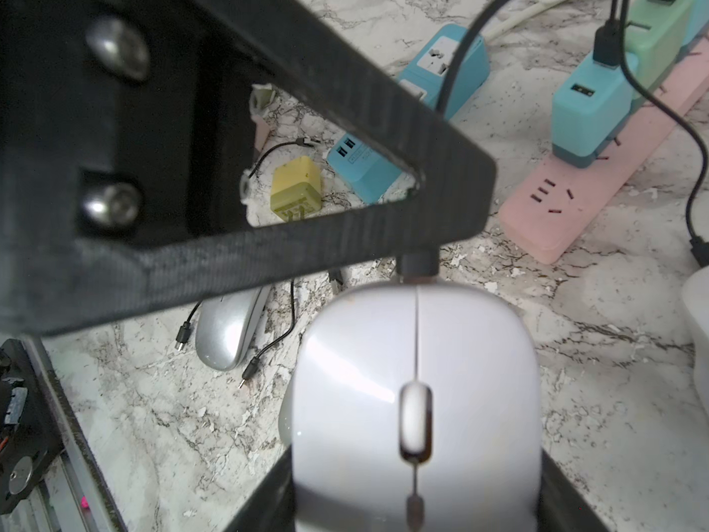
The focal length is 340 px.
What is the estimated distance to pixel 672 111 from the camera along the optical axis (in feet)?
0.56

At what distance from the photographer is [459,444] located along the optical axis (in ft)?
0.22

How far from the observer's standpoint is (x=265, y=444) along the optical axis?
0.26 metres

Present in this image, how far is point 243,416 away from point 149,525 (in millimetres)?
107

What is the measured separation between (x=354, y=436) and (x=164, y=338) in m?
0.35

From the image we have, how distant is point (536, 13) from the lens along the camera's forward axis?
0.28 metres

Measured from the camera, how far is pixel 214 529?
0.850 feet

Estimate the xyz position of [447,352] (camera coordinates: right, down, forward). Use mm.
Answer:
(20, 17, 68)

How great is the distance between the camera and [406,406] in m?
0.07

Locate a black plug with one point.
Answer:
(417, 264)

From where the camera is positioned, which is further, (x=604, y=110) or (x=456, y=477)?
(x=604, y=110)

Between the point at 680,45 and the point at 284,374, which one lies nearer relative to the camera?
the point at 680,45

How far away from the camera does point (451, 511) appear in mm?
66

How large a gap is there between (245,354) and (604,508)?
265mm

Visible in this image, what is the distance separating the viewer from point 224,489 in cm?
26.8

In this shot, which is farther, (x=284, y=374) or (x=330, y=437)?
(x=284, y=374)

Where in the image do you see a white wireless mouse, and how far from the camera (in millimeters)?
(415, 415), 67 millimeters

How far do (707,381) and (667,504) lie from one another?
0.06 meters

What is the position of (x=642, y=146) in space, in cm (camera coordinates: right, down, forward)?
(16.9, -6.5, 17.4)
